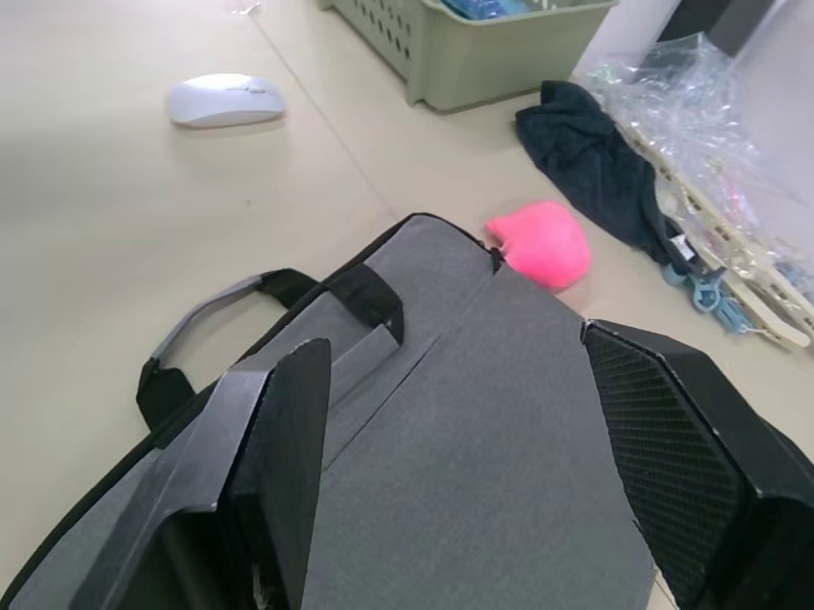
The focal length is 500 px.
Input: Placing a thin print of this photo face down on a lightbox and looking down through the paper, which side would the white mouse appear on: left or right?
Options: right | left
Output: right
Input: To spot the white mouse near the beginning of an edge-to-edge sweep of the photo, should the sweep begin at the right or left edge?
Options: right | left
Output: left
